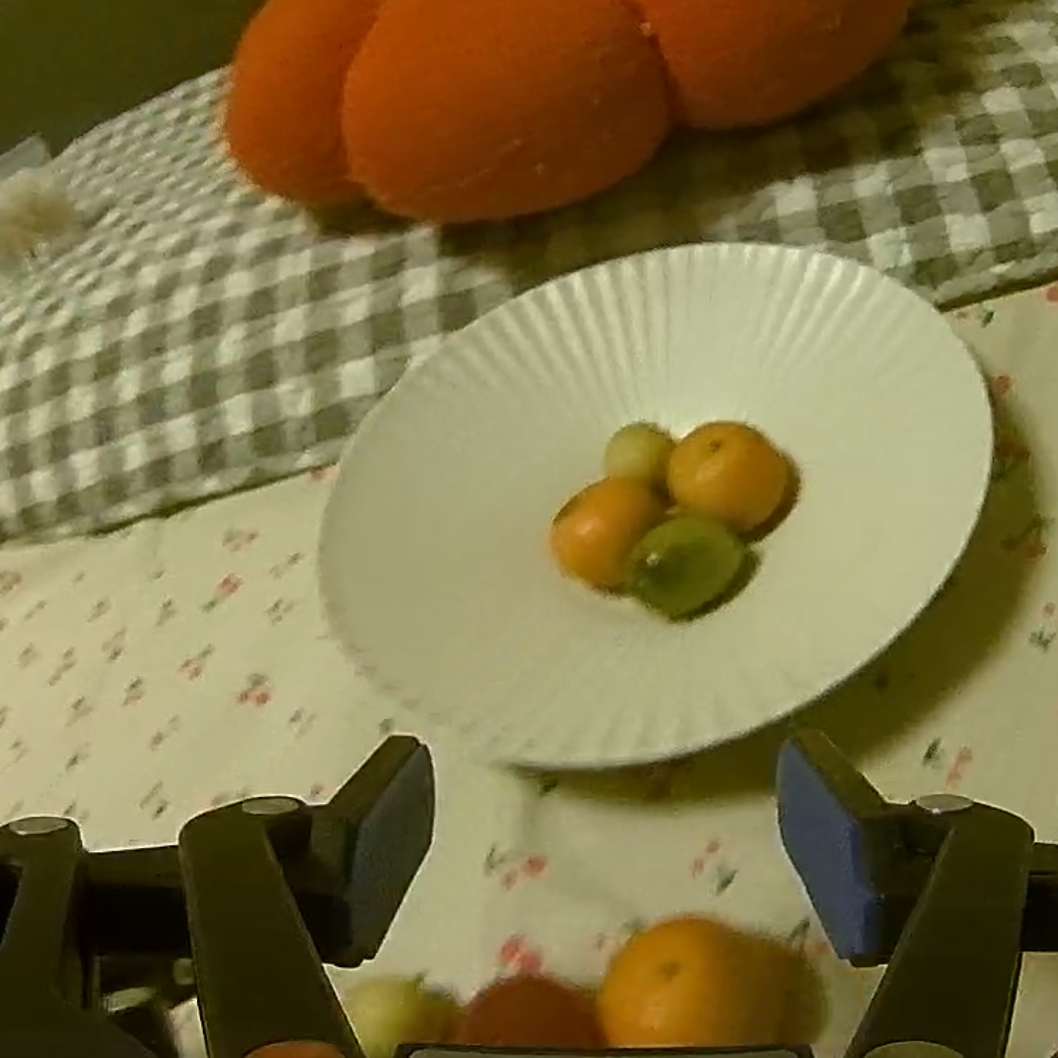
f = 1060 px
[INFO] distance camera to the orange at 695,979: 8.1in
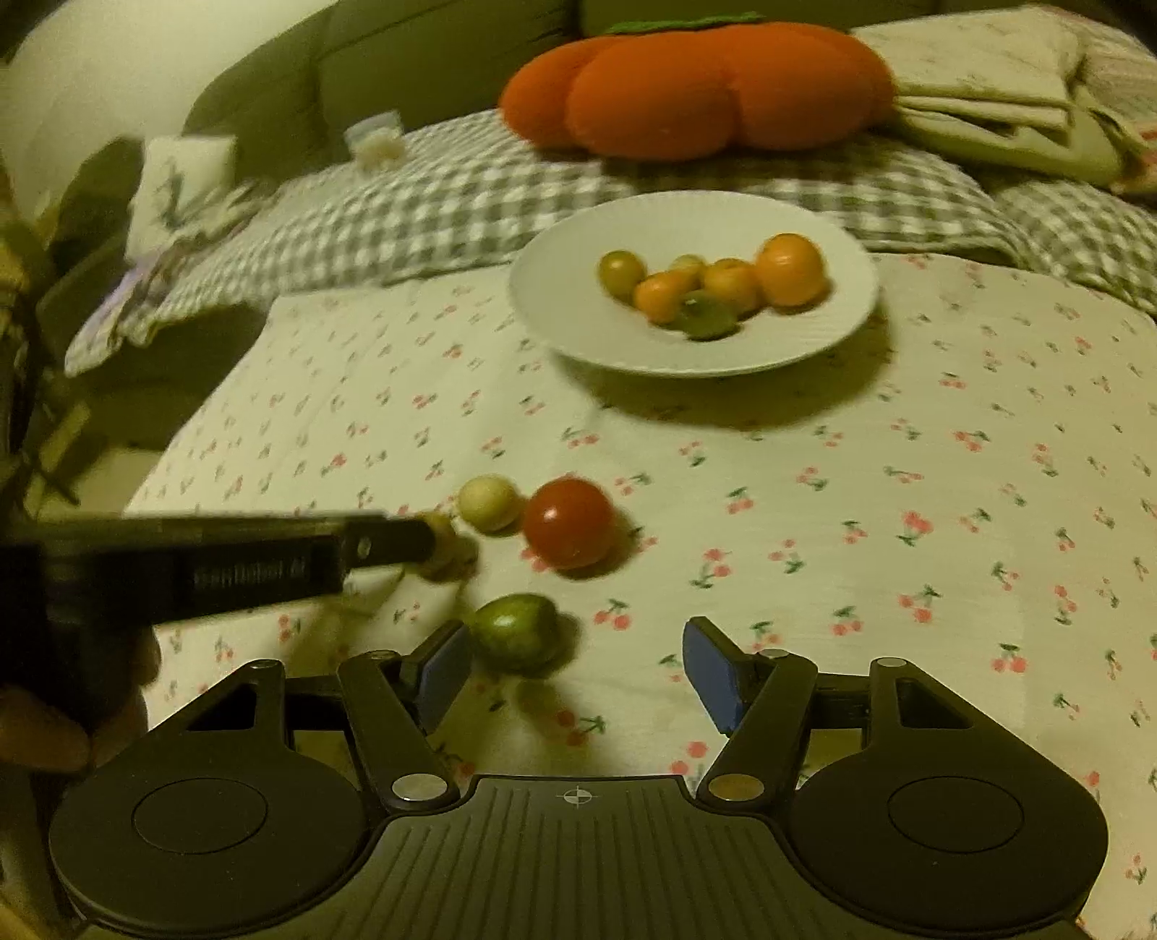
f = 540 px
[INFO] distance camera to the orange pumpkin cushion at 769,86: 10.7in
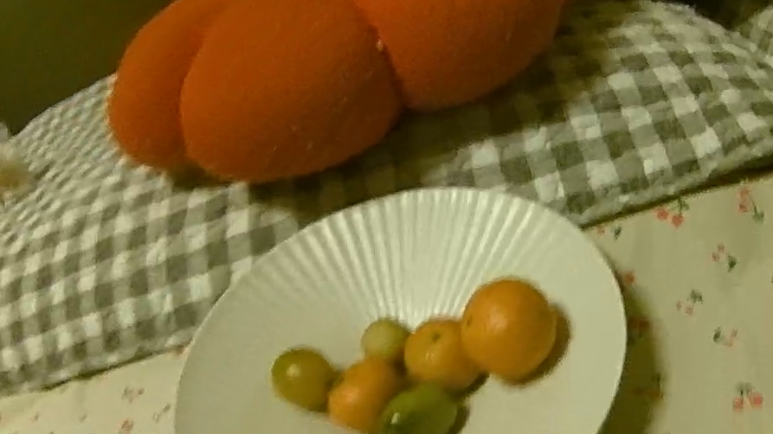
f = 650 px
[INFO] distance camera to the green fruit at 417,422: 10.3in
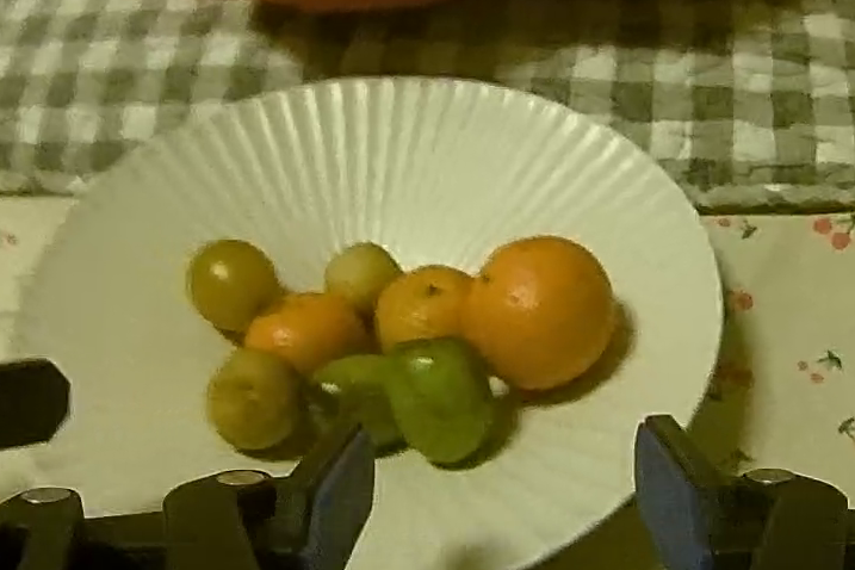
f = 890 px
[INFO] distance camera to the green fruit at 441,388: 8.5in
